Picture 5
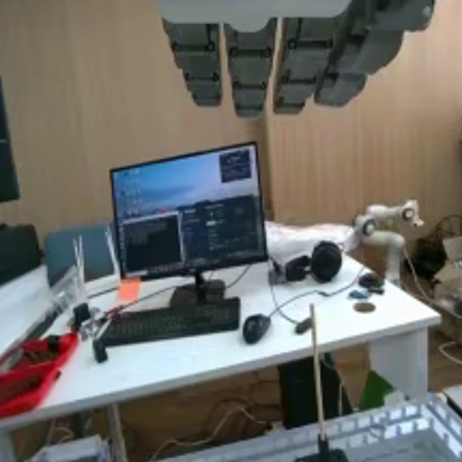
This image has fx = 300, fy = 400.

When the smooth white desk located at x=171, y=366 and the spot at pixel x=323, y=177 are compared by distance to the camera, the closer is the smooth white desk located at x=171, y=366.
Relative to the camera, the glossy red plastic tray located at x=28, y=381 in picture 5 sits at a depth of 76 centimetres.
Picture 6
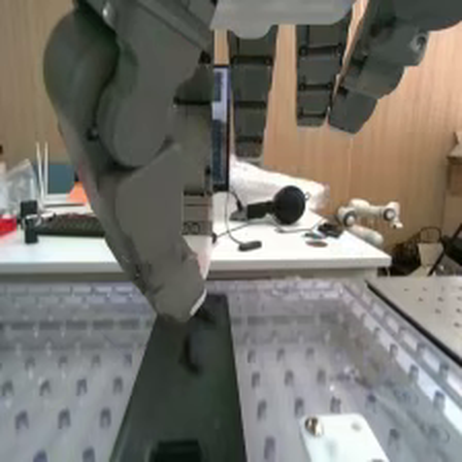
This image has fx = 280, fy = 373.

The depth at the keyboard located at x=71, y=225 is 84 centimetres.
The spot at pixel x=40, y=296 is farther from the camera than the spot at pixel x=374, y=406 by 13 centimetres.
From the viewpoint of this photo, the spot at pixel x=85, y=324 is 27 centimetres away.
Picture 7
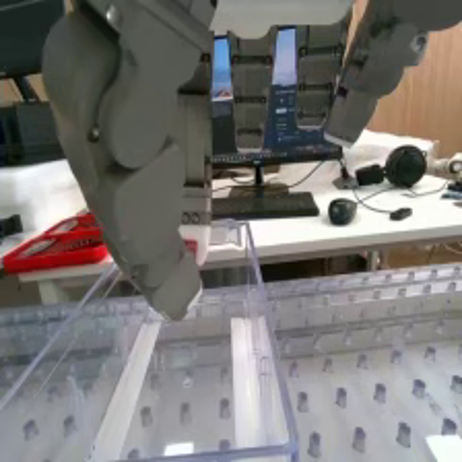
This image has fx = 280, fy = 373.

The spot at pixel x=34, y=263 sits 56 centimetres from the camera.
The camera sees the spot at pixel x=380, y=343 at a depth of 22 centimetres.
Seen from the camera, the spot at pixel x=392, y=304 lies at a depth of 26 centimetres.
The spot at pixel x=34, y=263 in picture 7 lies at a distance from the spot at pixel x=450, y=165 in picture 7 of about 285 centimetres.
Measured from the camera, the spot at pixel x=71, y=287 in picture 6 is 34 centimetres away.
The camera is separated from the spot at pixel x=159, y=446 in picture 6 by 15 centimetres.
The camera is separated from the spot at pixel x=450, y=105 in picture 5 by 277 centimetres.
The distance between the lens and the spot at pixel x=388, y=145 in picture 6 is 269 centimetres.
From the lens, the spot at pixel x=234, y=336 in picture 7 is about 23 centimetres away.
